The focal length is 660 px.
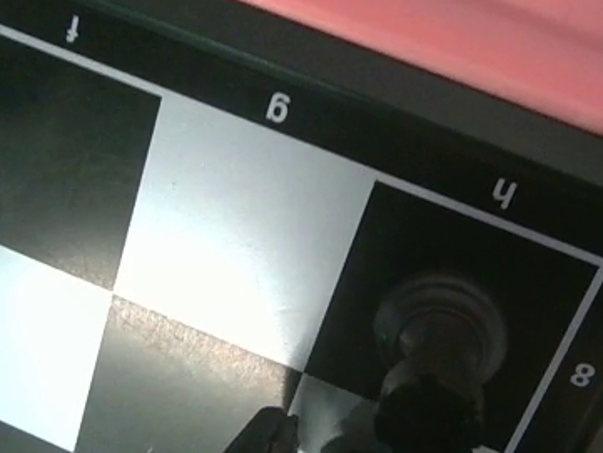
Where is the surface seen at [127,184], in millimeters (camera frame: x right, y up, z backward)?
(-25, 6, -97)

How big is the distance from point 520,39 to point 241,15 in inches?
1.48

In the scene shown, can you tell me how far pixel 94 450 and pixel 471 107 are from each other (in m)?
0.083

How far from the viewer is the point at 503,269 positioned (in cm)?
8.6

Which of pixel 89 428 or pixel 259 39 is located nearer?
pixel 259 39

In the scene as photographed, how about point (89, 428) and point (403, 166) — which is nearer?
point (403, 166)

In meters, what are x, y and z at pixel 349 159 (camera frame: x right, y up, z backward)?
(0.007, 0.009, -0.087)

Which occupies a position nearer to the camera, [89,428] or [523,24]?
[523,24]

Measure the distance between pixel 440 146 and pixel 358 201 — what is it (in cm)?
1.3

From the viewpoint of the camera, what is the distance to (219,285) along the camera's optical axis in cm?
9.8

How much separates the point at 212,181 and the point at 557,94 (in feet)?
0.157

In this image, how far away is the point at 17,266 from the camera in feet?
0.347

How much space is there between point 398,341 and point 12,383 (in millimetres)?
66

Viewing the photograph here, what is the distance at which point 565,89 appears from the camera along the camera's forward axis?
0.081 meters

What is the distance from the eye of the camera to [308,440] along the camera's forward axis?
10.1cm

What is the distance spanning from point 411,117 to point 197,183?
0.032 m

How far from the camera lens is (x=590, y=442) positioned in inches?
3.55

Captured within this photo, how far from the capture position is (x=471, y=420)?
0.068 m

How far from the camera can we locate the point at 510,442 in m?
0.093

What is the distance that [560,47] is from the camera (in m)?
0.087

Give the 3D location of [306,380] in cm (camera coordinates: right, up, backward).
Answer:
(0.1, -2.3, -9.8)
